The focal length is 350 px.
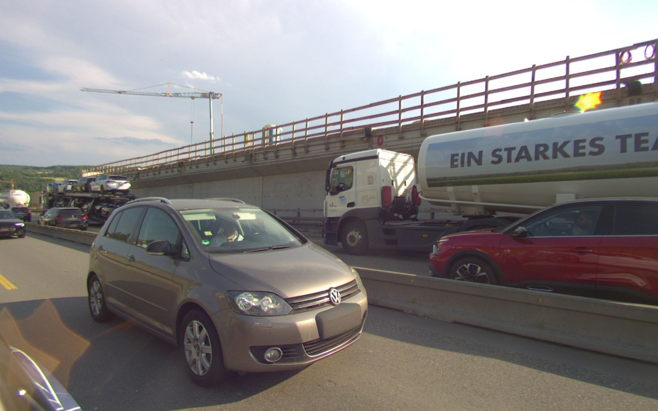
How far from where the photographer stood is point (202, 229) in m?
5.04

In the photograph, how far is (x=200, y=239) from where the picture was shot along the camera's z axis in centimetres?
502

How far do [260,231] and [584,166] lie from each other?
6255mm

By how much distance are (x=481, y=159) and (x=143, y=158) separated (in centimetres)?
3621

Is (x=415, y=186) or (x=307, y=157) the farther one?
(x=307, y=157)

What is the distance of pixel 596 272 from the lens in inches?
169

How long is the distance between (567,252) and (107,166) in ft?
162

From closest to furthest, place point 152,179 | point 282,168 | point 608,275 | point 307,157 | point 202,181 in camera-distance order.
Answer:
point 608,275, point 307,157, point 282,168, point 202,181, point 152,179

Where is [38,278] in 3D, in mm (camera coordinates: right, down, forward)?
(-6224, 1517, 7473)

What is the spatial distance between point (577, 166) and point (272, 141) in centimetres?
2232

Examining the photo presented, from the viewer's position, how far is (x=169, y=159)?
104ft

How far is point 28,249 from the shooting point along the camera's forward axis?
43.4ft

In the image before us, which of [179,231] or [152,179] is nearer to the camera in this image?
[179,231]

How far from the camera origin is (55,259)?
34.4 feet

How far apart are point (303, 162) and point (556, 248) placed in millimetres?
17302

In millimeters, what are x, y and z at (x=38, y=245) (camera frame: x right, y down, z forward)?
(-12053, 1623, 14478)

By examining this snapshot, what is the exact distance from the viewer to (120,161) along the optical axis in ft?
130

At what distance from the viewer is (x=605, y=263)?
4.26 metres

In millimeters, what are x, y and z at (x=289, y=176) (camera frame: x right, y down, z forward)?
(-2646, -1869, 23323)

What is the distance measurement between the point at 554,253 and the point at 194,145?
94.3 ft

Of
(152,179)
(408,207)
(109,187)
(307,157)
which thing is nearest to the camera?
(408,207)

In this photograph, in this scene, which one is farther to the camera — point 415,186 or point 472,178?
point 415,186

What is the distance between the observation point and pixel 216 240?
533cm
